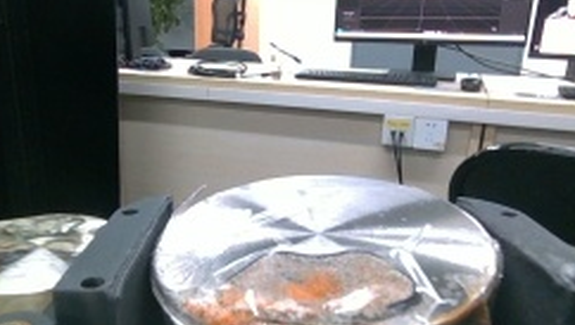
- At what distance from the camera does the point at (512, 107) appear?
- The camera is 1.41 m from the point at (512, 107).
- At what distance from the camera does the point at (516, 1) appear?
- The camera is 1.65 m from the point at (516, 1).
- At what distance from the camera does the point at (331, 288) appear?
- The camera is 0.08 m from the point at (331, 288).
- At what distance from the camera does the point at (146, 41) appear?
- The camera is 2.10 m from the point at (146, 41).
